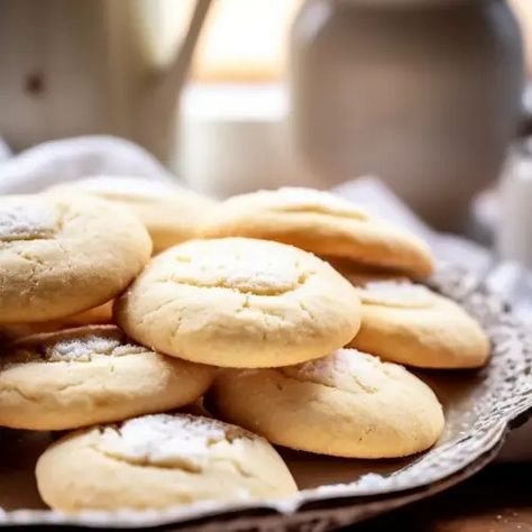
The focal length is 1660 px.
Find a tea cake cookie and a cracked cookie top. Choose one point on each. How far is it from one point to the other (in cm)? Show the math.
Tea cake cookie: pixel (159, 466), depth: about 44.3 cm
Cracked cookie top: pixel (239, 303), depth: about 47.6 cm
Difference in the image plane: about 4.7 cm
Depth difference = 47.6 - 44.3 = 3.3 cm
Straight-line distance = sqrt(difference in the image plane^2 + depth difference^2) = sqrt(4.7^2 + 3.3^2) = 5.7 cm
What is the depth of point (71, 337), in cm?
48.8
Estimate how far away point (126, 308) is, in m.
0.491
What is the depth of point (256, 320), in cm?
46.9
